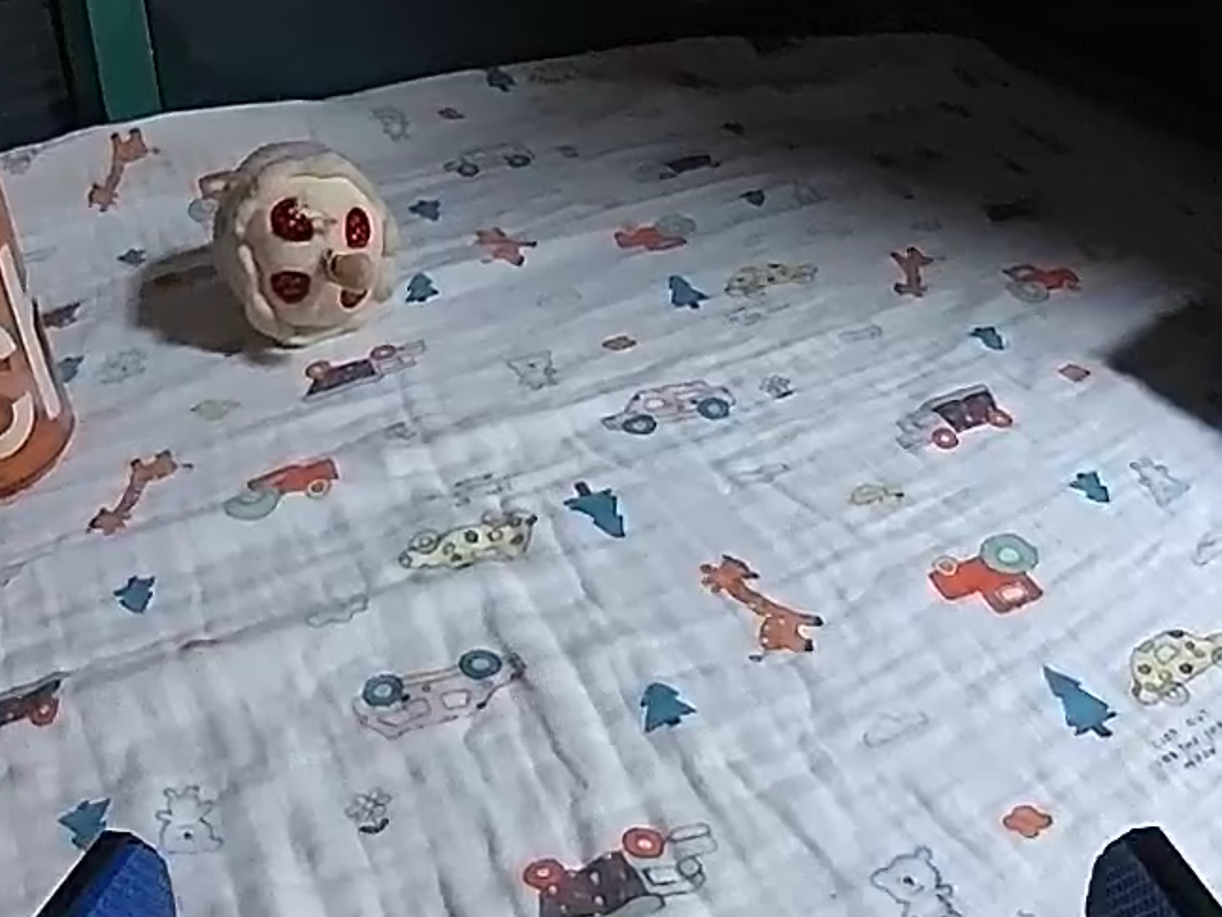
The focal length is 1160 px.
Exceeds 0.035 meters in width: the small plush toy? (Y/N)

Y.

Between the patterned cloth and the small plush toy, which is nearer the lens?

The patterned cloth.

